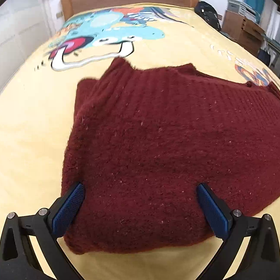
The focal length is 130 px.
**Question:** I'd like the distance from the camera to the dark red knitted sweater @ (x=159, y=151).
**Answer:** 0.112 metres.

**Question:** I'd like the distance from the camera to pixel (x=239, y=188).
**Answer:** 0.094 metres.

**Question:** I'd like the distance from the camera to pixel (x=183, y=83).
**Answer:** 0.159 metres.

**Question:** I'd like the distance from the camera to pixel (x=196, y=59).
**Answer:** 0.261 metres.

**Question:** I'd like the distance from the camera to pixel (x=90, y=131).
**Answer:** 0.118 metres.

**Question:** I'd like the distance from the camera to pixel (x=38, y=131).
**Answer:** 0.156 metres.

